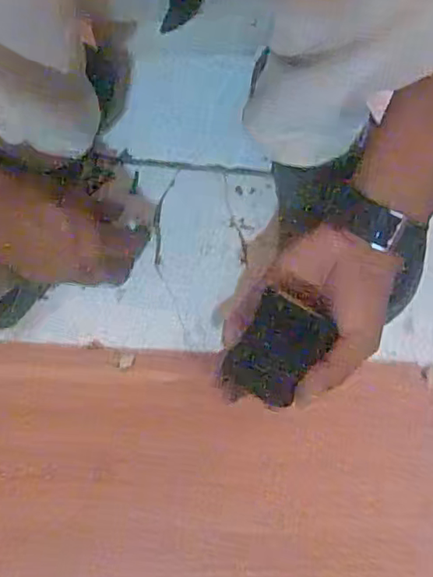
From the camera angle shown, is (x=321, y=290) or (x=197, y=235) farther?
(x=197, y=235)

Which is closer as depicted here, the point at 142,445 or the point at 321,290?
the point at 321,290

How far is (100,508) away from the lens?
0.440 metres

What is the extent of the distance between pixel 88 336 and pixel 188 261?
10.6cm

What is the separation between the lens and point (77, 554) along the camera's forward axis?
0.429 meters

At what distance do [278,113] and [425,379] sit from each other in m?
0.245

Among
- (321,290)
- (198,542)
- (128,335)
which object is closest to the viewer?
(321,290)

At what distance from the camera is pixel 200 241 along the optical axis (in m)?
0.497

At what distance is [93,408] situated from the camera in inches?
18.23

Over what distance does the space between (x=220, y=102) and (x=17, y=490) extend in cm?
37.1

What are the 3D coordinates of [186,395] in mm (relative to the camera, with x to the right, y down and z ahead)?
(-24, 85, 463)

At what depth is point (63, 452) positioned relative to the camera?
45.4 centimetres

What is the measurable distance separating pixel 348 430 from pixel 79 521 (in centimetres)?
21.4

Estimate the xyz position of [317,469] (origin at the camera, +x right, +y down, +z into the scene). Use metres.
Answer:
(0.076, 0.137, 0.445)

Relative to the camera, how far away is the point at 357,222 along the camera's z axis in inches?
14.52

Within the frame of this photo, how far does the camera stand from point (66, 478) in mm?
449

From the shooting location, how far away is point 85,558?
1.401 feet

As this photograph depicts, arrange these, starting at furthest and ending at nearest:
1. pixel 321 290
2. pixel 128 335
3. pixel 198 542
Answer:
pixel 128 335
pixel 198 542
pixel 321 290

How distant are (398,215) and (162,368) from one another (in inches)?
8.80

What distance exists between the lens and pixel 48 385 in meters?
0.468

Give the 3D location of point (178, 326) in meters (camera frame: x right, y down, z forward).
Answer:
(-0.032, 0.031, 0.478)

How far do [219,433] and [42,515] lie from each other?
0.481 feet
